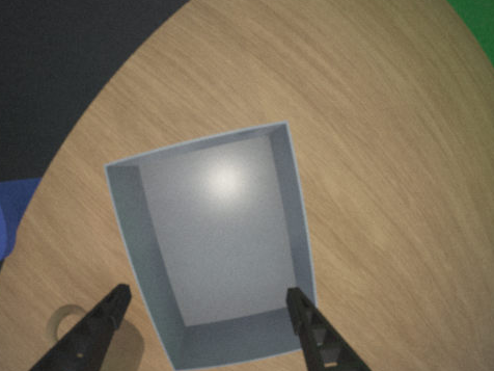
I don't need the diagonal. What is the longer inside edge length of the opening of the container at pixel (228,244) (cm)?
16 cm
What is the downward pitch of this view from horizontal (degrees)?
84 degrees
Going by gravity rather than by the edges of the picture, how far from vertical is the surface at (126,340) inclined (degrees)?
2 degrees
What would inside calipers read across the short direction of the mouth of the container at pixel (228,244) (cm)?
11 cm
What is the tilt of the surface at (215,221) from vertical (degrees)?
90 degrees
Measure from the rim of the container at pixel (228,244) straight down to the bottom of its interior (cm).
6 cm
